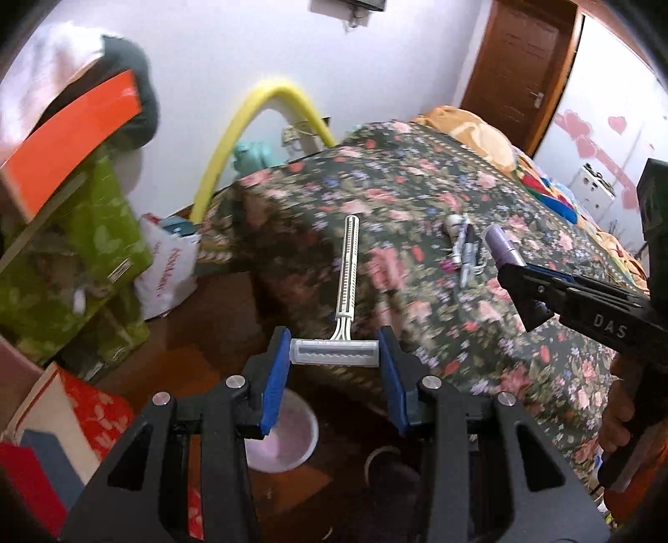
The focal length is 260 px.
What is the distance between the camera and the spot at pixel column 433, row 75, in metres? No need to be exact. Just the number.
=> 1.62
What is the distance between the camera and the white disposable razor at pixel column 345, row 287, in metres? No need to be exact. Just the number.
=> 0.15
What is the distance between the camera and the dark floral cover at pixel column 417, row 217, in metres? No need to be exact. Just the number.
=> 0.39
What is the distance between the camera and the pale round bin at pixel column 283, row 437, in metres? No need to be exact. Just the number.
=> 0.55
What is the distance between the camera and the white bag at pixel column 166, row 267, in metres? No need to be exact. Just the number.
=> 0.66
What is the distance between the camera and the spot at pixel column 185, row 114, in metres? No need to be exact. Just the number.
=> 0.66
